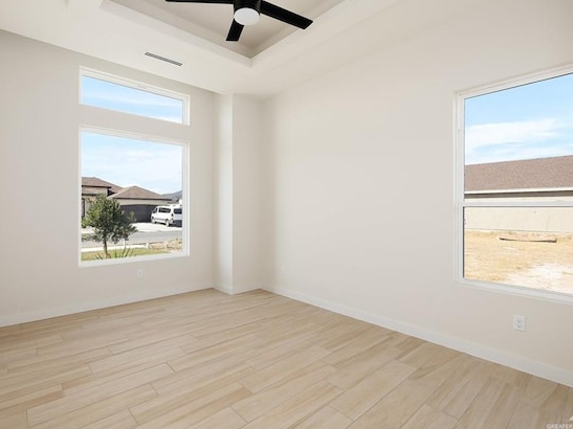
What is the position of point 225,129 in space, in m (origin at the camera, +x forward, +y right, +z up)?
(4.81, -0.93, 1.29)

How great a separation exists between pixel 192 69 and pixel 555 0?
11.3 feet

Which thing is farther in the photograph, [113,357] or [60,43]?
[60,43]

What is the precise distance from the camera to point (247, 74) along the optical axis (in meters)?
4.07

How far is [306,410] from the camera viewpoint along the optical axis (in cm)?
201

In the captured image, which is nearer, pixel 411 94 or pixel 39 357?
pixel 39 357

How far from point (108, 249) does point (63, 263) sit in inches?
22.5

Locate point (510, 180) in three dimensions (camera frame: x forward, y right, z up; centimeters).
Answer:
(277, 187, 28)

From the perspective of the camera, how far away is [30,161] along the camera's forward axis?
3334mm

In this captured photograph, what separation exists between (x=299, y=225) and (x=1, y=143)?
3491 mm

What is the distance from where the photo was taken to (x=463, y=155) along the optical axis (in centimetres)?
301

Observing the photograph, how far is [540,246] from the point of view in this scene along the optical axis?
263 cm

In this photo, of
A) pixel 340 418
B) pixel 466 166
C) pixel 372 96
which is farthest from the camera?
pixel 372 96

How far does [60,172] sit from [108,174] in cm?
59

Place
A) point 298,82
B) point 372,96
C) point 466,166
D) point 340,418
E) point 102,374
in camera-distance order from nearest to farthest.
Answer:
point 340,418 → point 102,374 → point 466,166 → point 372,96 → point 298,82

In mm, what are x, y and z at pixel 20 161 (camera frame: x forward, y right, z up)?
(3270, -2837, 563)

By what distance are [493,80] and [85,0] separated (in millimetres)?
3471

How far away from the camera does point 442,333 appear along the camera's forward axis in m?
3.02

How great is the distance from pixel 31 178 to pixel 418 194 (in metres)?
4.07

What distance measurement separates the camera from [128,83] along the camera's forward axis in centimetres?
414

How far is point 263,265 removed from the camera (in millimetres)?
5042

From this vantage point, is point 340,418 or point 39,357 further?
point 39,357

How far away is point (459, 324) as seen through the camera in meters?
2.93
